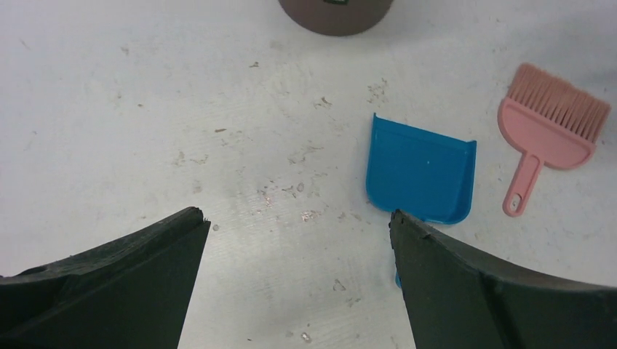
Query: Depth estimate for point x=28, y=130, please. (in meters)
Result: 0.346 m
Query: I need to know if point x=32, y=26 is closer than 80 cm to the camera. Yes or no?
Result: yes
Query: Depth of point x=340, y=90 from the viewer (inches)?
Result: 15.0 in
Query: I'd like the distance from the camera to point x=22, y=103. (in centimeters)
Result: 35.3 cm
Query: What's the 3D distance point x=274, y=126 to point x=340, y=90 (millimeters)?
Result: 93 mm
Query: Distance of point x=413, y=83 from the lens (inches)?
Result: 15.3 in
